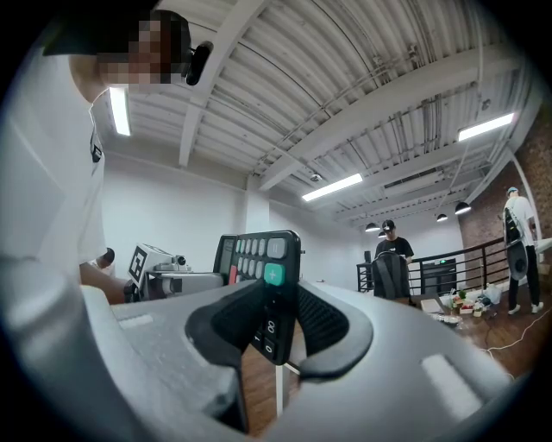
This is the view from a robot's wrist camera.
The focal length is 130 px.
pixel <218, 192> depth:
2.40 m.
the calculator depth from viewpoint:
0.12 m.
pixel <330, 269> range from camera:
4.01 m.
